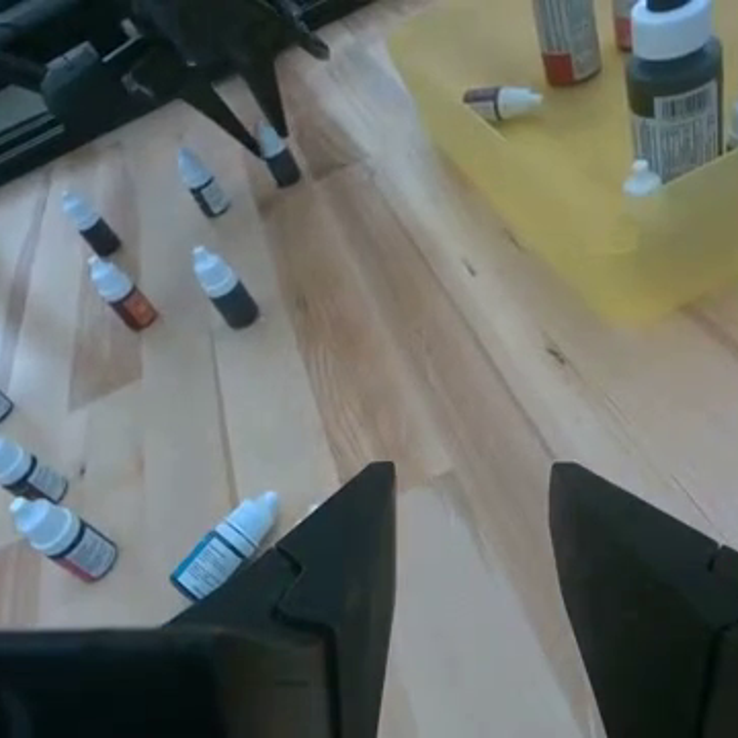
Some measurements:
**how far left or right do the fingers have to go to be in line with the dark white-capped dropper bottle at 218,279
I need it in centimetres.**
That's 11.0 centimeters to the left.

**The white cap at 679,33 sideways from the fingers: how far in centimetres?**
Probably 8.4 centimeters to the right.

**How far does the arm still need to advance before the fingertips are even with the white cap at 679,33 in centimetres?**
Close to 16.6 centimeters.

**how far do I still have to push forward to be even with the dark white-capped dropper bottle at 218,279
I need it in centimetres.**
About 23.8 centimeters along the axis.

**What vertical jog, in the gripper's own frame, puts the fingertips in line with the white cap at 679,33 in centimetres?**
Move 8.6 centimeters up.

